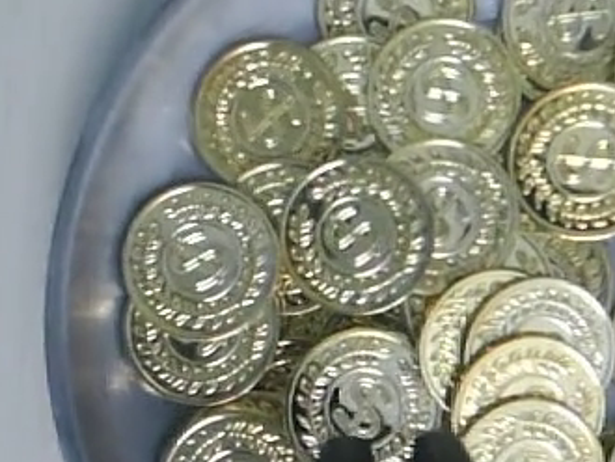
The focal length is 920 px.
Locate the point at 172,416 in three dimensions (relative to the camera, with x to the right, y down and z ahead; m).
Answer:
(-0.029, 0.041, 0.204)

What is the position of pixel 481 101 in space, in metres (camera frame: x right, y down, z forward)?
(0.038, -0.028, 0.198)

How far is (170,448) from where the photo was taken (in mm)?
202

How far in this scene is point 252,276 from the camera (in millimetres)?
199

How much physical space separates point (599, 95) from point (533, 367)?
6.0cm

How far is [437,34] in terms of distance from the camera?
198 mm

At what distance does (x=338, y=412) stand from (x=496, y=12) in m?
0.094

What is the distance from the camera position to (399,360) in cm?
19.7

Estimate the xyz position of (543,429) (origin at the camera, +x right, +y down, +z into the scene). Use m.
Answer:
(0.050, 0.042, 0.191)

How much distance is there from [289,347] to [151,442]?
0.036m

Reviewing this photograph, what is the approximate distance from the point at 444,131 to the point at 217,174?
5.0 cm

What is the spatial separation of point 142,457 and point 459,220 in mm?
86

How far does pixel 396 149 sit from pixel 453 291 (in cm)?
3.3

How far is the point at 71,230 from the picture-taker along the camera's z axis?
20.2 centimetres

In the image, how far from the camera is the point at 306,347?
20.2 centimetres

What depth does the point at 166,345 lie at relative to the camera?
20.2 centimetres

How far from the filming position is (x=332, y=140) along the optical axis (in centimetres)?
19.9

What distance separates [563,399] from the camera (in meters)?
0.193
